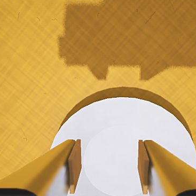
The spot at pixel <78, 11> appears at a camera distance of 21 centimeters.
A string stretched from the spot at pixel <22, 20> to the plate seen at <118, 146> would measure 16 centimeters.
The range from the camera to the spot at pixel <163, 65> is 22 centimeters.
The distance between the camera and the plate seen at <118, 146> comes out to 23 centimeters.
